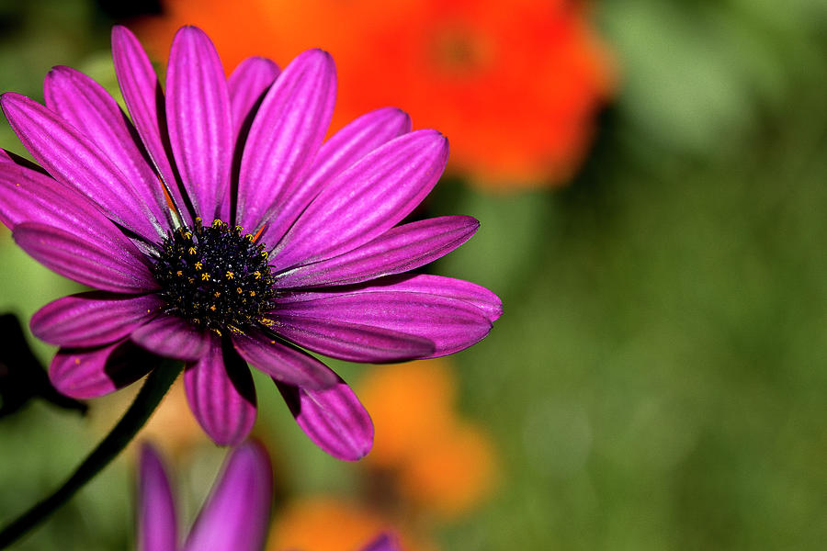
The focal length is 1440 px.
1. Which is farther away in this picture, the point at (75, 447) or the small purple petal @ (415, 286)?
The point at (75, 447).
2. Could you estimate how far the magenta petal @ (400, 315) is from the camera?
15.0cm.
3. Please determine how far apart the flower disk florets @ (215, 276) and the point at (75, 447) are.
8.3cm.
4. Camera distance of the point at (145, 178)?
15.7cm.
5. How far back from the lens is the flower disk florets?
16.6cm.
